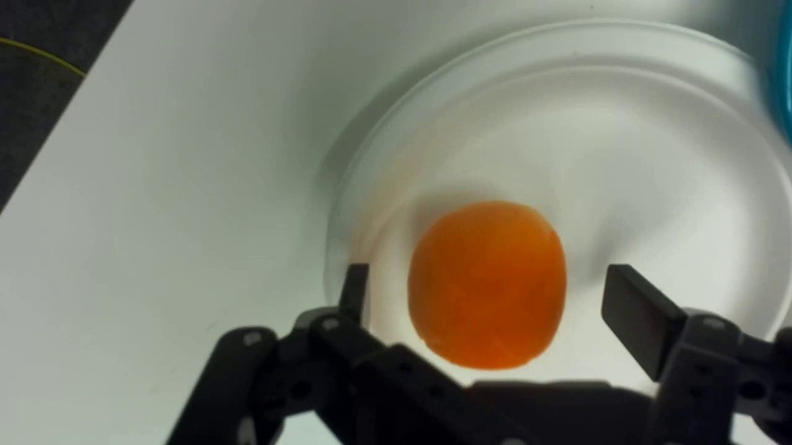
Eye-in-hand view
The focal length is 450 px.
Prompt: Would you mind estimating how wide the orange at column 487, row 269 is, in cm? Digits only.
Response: 5.0

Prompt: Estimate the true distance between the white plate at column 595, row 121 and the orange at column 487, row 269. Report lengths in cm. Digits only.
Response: 6.4

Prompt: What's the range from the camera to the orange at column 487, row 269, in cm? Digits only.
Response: 13.6

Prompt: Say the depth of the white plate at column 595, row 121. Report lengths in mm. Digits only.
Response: 152

